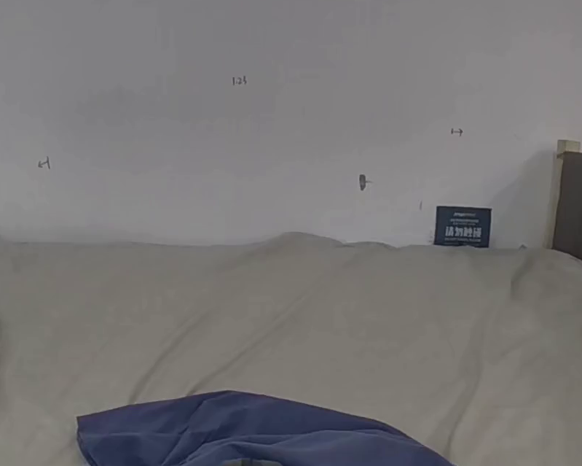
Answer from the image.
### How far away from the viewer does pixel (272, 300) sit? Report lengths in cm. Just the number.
71.9

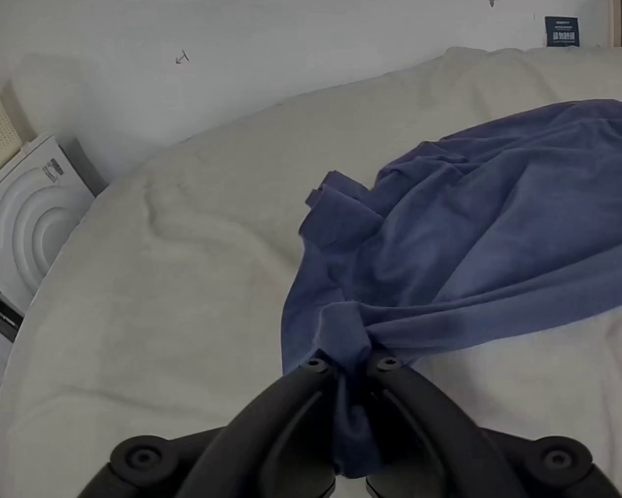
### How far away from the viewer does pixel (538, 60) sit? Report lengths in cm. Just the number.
44.3

